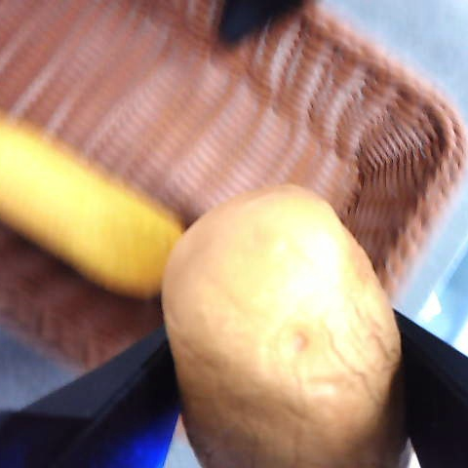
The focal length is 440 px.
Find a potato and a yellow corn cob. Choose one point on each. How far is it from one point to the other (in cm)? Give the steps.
Potato: pixel (285, 340), depth ≈ 8.9 cm
Yellow corn cob: pixel (116, 236), depth ≈ 22.6 cm
Difference across the image ≈ 8.9 cm
Depth difference = 22.6 - 8.9 = 13.7 cm
Straight-line distance = √(difference across the image² + depth difference²) = √(8.9² + 13.7²) = 16.3 cm
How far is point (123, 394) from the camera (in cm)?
9.8
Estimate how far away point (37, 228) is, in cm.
22.4
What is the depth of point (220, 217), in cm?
9.9
